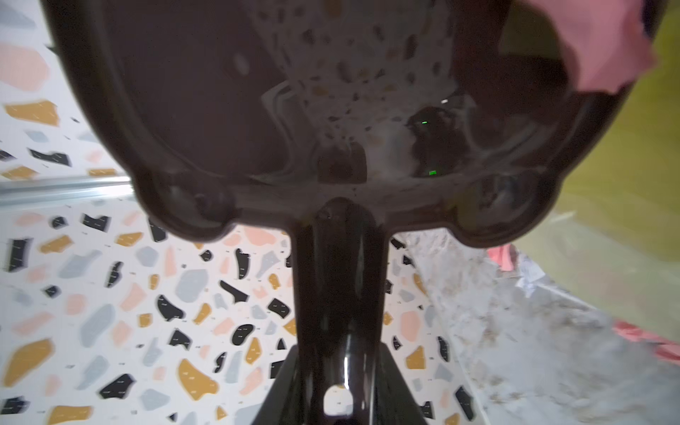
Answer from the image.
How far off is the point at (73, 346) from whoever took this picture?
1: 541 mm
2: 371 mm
2
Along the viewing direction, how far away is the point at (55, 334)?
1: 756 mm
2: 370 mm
2
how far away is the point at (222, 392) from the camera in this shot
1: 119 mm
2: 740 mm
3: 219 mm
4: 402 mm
4
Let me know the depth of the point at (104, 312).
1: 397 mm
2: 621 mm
1
